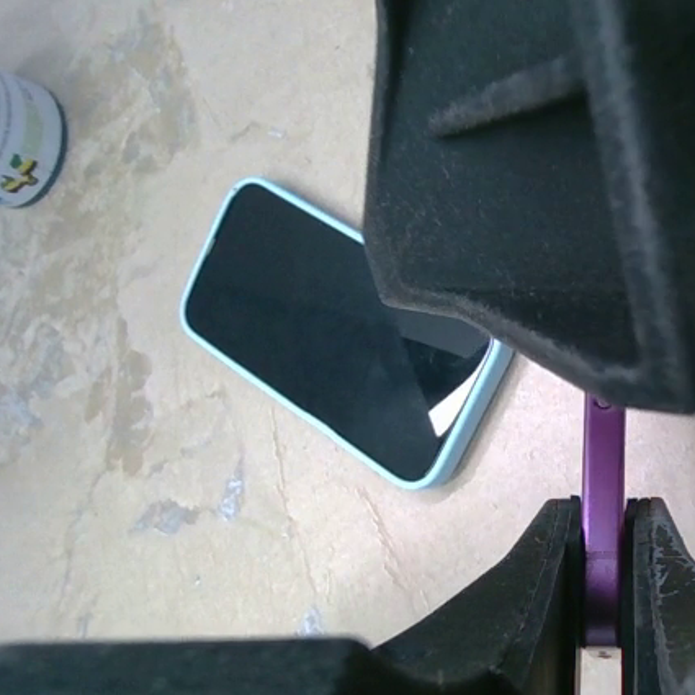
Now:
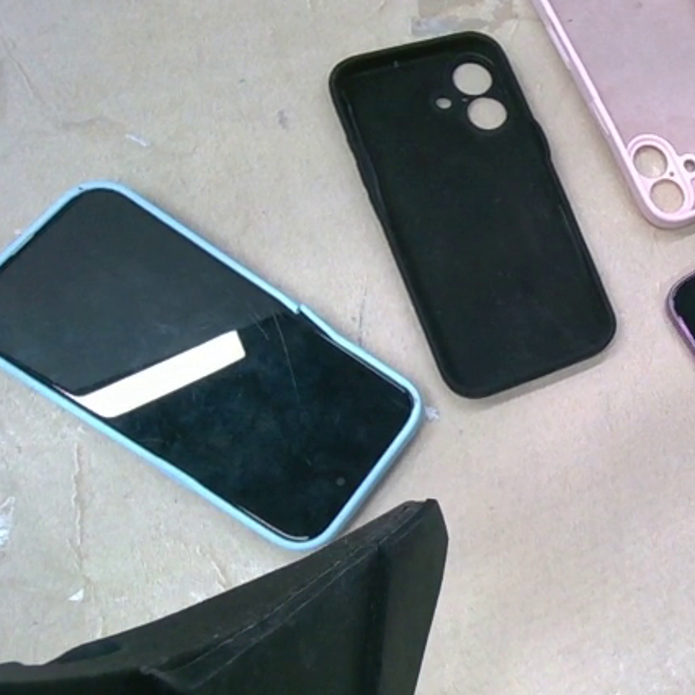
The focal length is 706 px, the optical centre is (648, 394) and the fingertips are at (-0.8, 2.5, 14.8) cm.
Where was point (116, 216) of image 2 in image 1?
[260, 206]
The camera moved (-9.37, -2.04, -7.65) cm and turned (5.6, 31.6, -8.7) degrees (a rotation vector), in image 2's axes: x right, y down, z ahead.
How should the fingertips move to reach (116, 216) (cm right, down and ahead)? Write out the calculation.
Match in image 1: (260, 206)
Lens distortion: small
Without the rotation = (260, 206) rotated by (-5.6, -31.6, 8.7) degrees = (-480, 37)
Parallax in x = -480 - 116 = -596 px
Pixels from centre = -480 - 648 = -1128 px
Depth = (focal length * move right - pixels from centre * move ahead) / parallax = (706 * (-9.37) - (-1128) * (-7.65)) / (-596) = (-6615.22 - 8629.2) / (-596) = -15244.42 / (-596) = 25.6 cm
Right of the camera ≈ -19.6 cm
Down from the camera ≈ -6.5 cm
From the fingertips = (right, down, depth) - fingertips = (-19.6, -6.5, 25.6) - (-0.8, 2.5, 14.8) = (-18.8, -9.0, 10.8) cm
Would closing now pinch that exact spot? no
